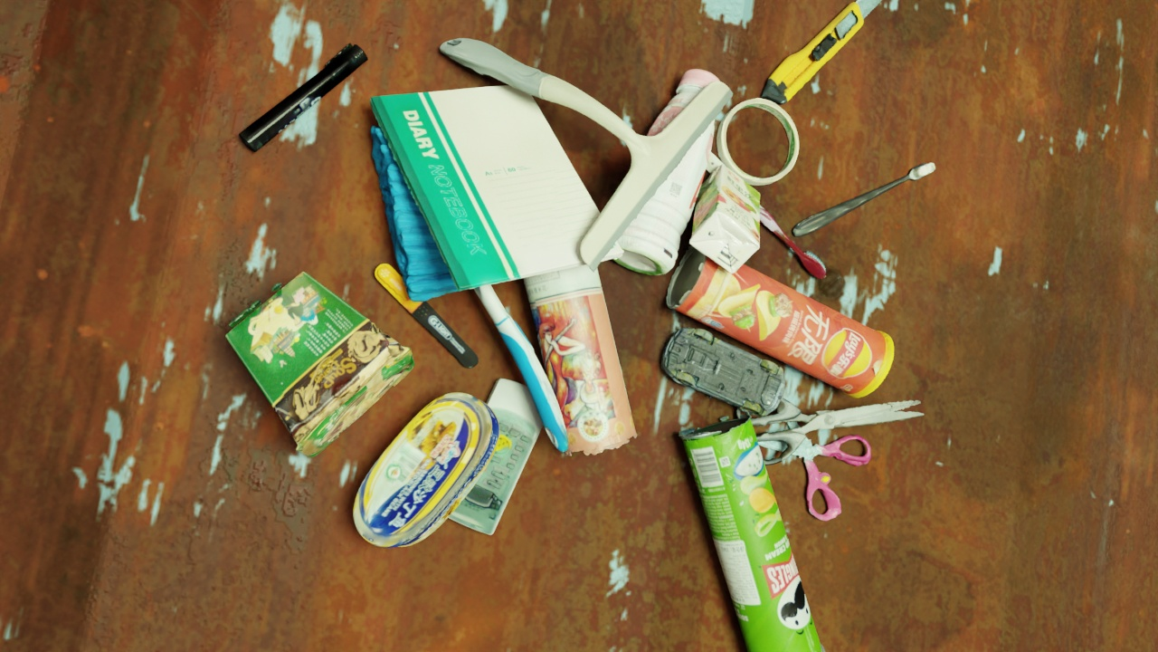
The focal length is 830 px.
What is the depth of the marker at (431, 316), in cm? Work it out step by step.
Edges: (377, 266), (476, 365)
Physical span parallel to the image plane ~ 12.6 cm
Apparent span = sqrt((476 - 377)**2 + (365 - 266)**2) = 140 px
Depth = focal length * physical span / apparent span = 830 * 12.6 / 140 = 74.7 cm
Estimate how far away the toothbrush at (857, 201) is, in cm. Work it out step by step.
Edges: (792, 233), (935, 163)
Physical span parallel to the image plane ~ 16.5 cm
Apparent span = sqrt((935 - 792)**2 + (233 - 163)**2) = 159 px
Depth = focal length * physical span / apparent span = 830 * 16.5 / 159 = 86.1 cm
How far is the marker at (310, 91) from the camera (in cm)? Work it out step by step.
Edges: (245, 145), (362, 48)
Physical span parallel to the image plane ~ 13.2 cm
Apparent span = sqrt((362 - 245)**2 + (145 - 48)**2) = 152 px
Depth = focal length * physical span / apparent span = 830 * 13.2 / 152 = 72.1 cm
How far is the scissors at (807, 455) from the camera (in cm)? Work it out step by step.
Edges: (768, 415), (860, 466)
Physical span parallel to the image plane ~ 10.6 cm
Apparent span = sqrt((860 - 768)**2 + (466 - 415)**2) = 105 px
Depth = focal length * physical span / apparent span = 830 * 10.6 / 105 = 83.8 cm
